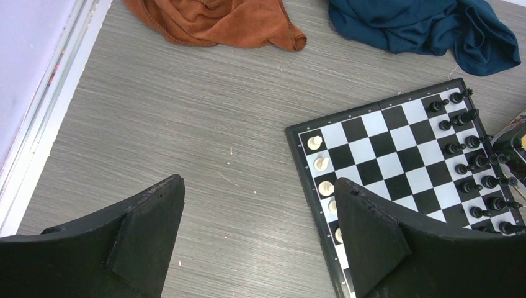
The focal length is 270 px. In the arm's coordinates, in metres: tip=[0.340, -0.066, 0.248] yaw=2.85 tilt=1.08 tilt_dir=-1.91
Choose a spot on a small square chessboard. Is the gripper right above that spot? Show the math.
Small square chessboard: pixel (382, 144)
Where the gripper would land: (247, 196)
Error right in the image ≈ 0.189 m
Error up in the image ≈ 0.072 m
Image right, in the arm's axes = (cos(yaw), sin(yaw)) = (cos(2.85), sin(2.85)) = (-0.958, 0.287)
Image up, in the arm's axes = (-sin(yaw), cos(yaw)) = (-0.287, -0.958)
Move = error right × image right + error up × image up = 0.189 × (-0.958, 0.287) + 0.072 × (-0.287, -0.958) = (-0.202, -0.015) m
Goal = tip + move = (0.340, -0.066) + (-0.202, -0.015) = (0.138, -0.081) m
Length of the move = √((-0.202)² + (-0.015)²) = 0.203 m
Lined up (within 0.02 m)? 0.203 ≥ 0.02, so no
